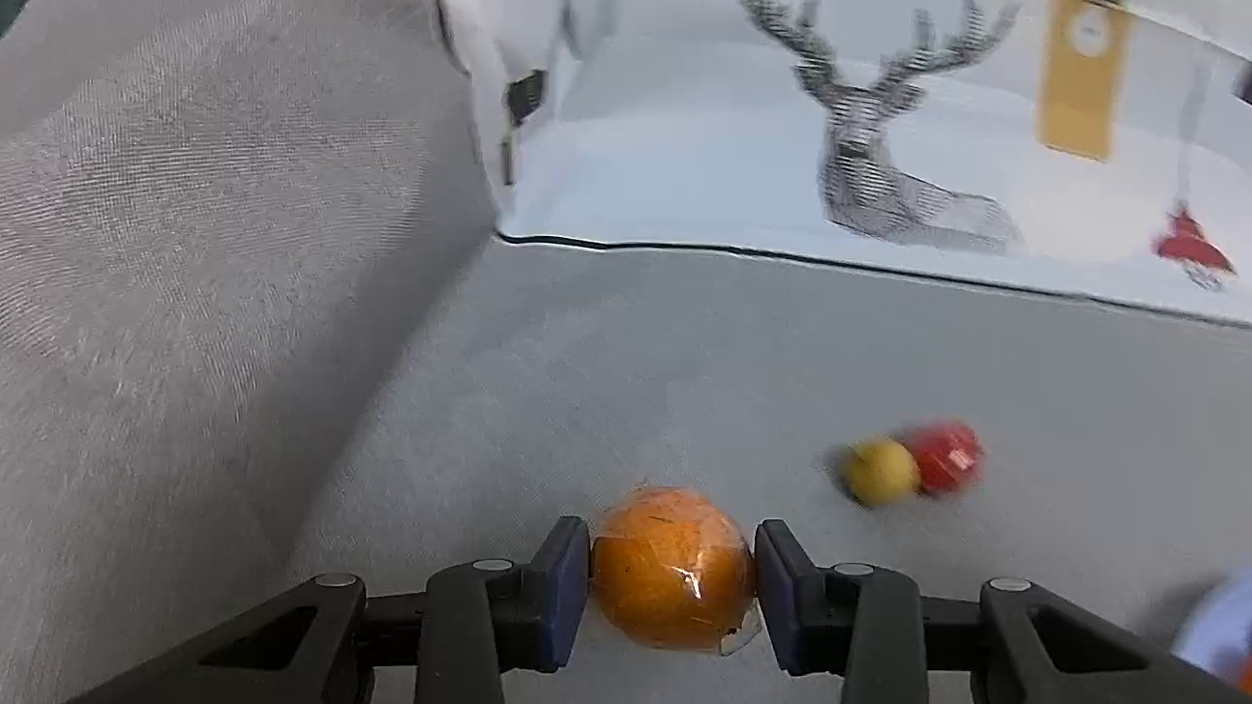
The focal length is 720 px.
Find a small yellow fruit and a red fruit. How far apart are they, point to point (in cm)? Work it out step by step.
Small yellow fruit: pixel (878, 468), depth ≈ 26.8 cm
Red fruit: pixel (947, 451), depth ≈ 27.2 cm
Offset in the image plane ≈ 3.1 cm
Depth offset = 27.2 - 26.8 = 0.4 cm
Straight-line distance = √(offset in the image plane² + depth offset²) = √(3.1² + 0.4²) = 3.1 cm
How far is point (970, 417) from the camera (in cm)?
31.1
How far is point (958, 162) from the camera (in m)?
0.420
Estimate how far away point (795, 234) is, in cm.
38.1
